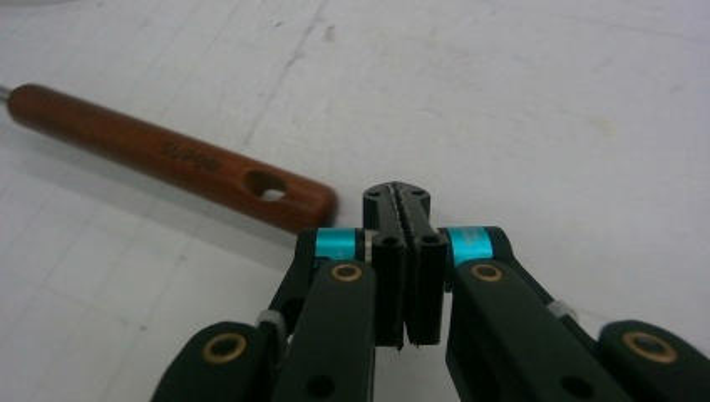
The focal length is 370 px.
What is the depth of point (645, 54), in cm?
15.0
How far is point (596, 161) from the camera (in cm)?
13.0
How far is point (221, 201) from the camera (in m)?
0.121
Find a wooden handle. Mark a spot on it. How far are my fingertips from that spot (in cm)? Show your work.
Where the fingertips would meet: at (383, 221), depth ≈ 11.2 cm
Wooden handle: at (243, 183), depth ≈ 11.7 cm
Ahead = object depth - fingertip depth = 11.7 - 11.2 = 0.5 cm
Right of the fingertips ≈ -4.5 cm
Down from the fingertips ≈ -1.2 cm
Distance = √(ahead² + right² + down²) = √(0.5² + (-4.5)² + (-1.2)²) = 4.7 cm
